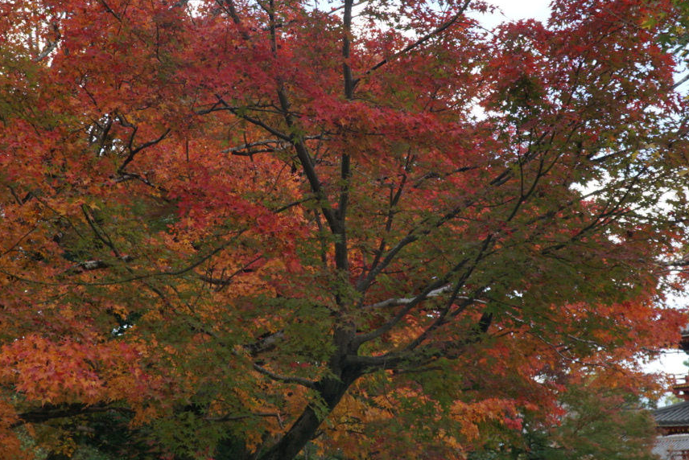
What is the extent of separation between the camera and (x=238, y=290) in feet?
29.5

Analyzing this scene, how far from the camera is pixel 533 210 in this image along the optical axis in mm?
7842

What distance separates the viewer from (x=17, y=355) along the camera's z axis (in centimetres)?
687

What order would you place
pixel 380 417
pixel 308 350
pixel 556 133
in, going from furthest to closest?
pixel 380 417, pixel 308 350, pixel 556 133

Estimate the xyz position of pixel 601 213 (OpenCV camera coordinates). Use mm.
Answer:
(2285, -160, 7422)

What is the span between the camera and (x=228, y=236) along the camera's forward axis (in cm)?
800

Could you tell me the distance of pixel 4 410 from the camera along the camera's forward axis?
777 centimetres

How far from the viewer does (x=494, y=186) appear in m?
7.74

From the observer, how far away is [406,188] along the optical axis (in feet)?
29.5

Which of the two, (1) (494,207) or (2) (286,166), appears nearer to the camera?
(1) (494,207)

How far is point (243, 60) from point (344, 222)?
2.08m

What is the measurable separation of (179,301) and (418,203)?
2.77 m

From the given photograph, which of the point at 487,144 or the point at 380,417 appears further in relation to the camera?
the point at 380,417

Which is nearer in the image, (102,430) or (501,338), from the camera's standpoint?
(501,338)

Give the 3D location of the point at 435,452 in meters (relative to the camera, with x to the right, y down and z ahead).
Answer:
(1.88, 4.60, 17.64)

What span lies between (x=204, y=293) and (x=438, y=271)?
7.70 ft

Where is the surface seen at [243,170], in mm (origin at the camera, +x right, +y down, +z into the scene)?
(-1170, -696, 9339)

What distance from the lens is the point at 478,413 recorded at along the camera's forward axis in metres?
12.3

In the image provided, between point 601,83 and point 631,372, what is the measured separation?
14800mm

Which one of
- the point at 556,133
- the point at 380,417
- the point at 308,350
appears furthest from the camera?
the point at 380,417

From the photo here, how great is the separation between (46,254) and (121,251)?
0.90 metres

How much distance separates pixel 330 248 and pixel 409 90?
181cm

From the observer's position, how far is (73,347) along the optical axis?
7.29 meters
